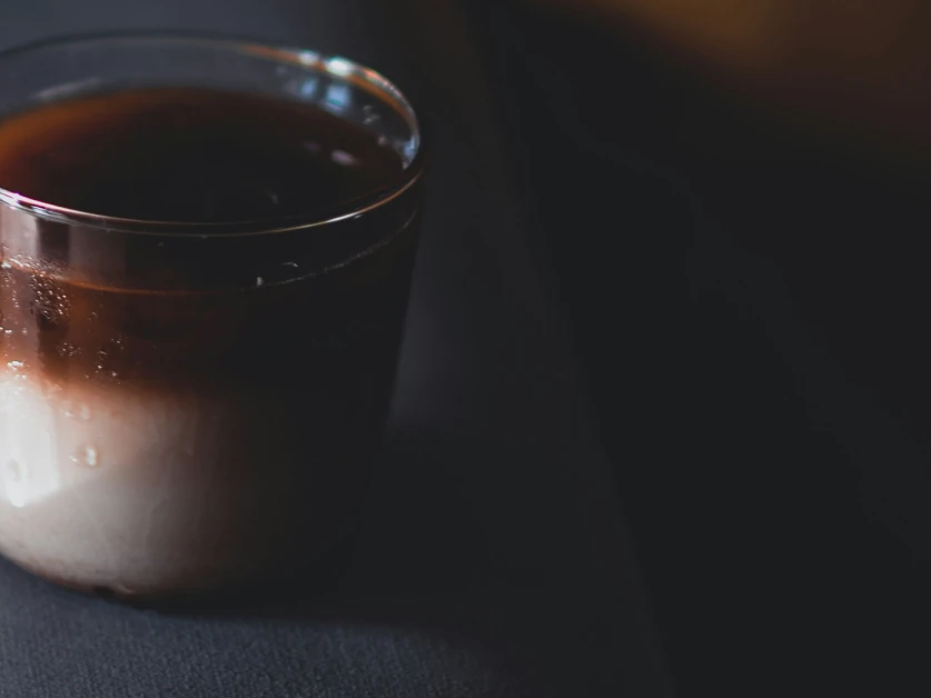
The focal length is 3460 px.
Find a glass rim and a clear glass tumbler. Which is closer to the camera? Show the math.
Glass rim: at (189, 39), depth: about 62.0 cm
Clear glass tumbler: at (169, 306), depth: about 54.8 cm
Comparison: 54.8 < 62.0
Answer: clear glass tumbler
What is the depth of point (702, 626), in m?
0.726
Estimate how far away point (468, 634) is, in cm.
56.9
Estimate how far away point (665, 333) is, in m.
0.771
